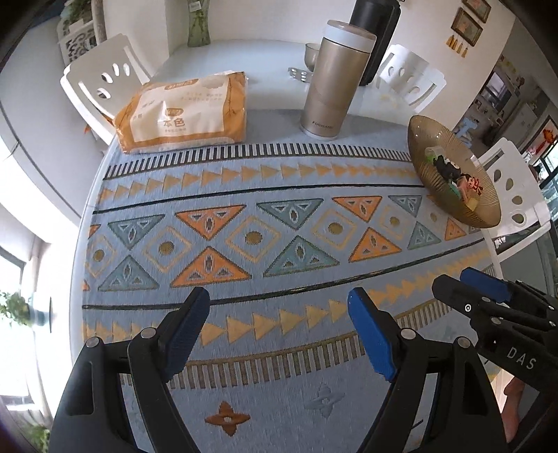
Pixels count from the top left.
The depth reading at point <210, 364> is 17.0 centimetres.
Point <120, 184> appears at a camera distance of 24.2 centimetres.
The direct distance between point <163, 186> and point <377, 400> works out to 37.0 centimetres.
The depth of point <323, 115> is 28.4 centimetres.
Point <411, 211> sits 28.8 centimetres from the camera.
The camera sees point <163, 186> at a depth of 24.9 centimetres.
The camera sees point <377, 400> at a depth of 16.5 centimetres.
